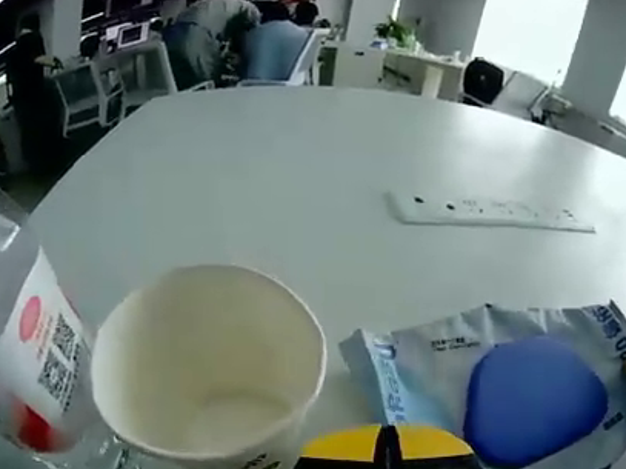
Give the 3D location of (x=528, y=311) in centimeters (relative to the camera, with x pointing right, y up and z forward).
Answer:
(14.3, -4.8, 17.9)

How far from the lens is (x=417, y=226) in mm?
280

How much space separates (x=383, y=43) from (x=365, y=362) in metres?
3.22

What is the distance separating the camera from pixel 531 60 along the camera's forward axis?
258.4 cm

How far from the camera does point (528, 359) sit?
0.15 meters

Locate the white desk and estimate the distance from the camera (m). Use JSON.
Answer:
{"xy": [286, 171], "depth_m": 0.355}

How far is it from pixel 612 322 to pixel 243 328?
242mm

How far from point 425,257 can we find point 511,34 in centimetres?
412.3

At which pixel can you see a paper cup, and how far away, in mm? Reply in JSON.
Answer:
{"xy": [209, 374], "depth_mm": 126}

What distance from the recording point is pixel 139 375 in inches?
3.71

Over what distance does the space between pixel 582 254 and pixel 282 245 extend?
0.32 m

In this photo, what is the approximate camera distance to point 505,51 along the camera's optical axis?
2.96 meters

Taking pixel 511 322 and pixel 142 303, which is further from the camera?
pixel 511 322

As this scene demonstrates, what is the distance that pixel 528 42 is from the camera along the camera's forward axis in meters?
2.57

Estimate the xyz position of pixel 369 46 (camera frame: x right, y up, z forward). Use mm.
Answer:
(418, 1723, 2583)

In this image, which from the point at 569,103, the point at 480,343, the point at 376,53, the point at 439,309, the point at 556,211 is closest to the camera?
the point at 480,343

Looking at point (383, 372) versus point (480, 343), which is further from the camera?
point (480, 343)

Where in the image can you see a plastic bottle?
(9, 348)

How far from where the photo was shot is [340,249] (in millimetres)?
250

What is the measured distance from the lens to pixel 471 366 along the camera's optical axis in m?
0.15
